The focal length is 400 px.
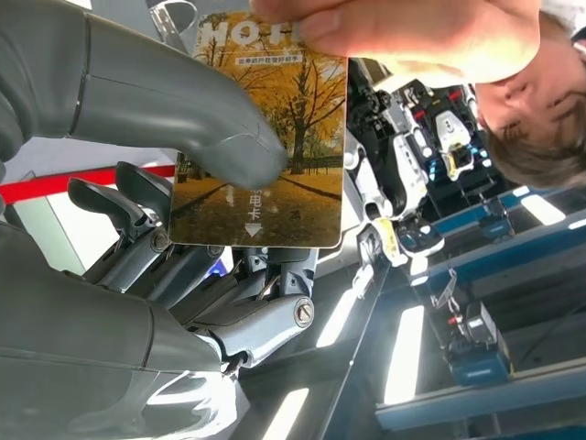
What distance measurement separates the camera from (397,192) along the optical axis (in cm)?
182.9

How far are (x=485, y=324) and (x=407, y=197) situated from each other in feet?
2.461

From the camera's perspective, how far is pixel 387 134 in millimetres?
1991

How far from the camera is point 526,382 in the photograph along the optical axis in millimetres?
2028

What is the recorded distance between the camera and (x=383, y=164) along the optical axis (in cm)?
185.4

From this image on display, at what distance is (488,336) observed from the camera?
1.972 meters

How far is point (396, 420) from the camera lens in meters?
2.382

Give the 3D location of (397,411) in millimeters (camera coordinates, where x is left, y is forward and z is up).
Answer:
(-622, 2348, -1137)

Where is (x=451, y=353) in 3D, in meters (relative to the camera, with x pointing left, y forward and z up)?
(-0.815, 2.047, -0.687)

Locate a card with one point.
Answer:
(310, 137)

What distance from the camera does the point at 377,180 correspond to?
182.6cm

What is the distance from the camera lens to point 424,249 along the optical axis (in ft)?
6.656

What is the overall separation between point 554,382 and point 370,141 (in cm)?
149.9
